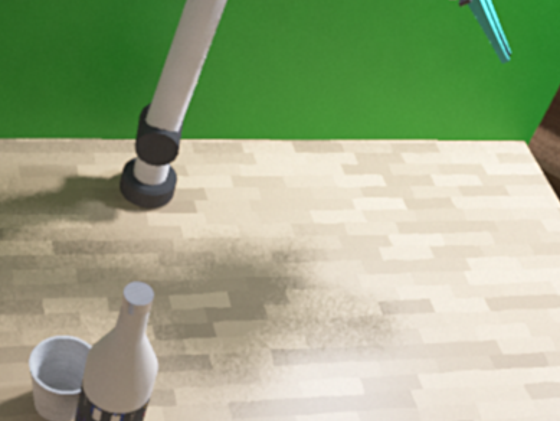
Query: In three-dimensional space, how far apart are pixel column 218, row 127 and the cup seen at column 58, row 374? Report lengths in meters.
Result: 0.53 m or so.
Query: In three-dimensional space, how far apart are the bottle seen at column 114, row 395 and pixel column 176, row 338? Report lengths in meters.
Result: 0.31 m or so.
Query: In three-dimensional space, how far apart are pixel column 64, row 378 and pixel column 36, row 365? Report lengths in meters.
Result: 0.06 m or so.
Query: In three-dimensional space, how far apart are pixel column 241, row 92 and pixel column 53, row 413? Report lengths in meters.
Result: 0.60 m or so.
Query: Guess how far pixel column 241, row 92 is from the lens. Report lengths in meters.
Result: Roughly 1.71 m from the viewpoint.
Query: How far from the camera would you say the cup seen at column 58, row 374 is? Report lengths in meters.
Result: About 1.37 m.
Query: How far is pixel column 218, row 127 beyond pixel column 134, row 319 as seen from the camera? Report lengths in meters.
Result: My estimate is 0.63 m.
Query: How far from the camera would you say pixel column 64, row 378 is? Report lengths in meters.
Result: I'd say 1.37 m.
